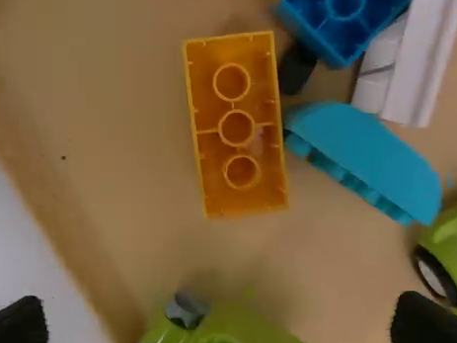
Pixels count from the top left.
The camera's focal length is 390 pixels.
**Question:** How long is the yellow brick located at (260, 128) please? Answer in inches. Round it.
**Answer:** 3 inches

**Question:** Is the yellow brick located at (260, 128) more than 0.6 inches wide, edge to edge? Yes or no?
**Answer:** yes

